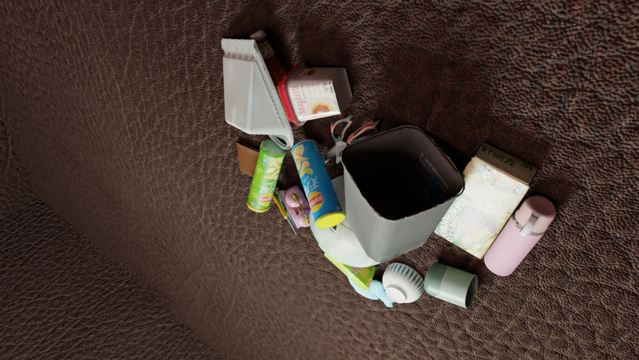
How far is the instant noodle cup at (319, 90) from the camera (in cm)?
97.9
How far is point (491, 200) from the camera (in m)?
0.885
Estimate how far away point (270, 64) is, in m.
1.017
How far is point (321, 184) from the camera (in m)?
1.050
